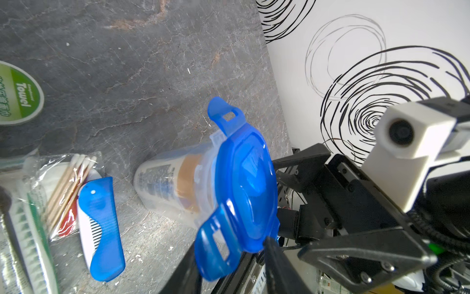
How far do the fingertips need to slide left or right to match up with the cotton swab packet seen at [68, 178] (cm)?
left: 15.1

Estimate how much forward motion is left before the fingertips come level with the blue folding comb seen at [101, 228]. I need it in cm.
5.0

Relative to the hand, does the blue folding comb seen at [101, 228] fall on the left or right?
left

Depth of the cotton swab packet seen at [68, 178] from the viewer (cm)?
14.9

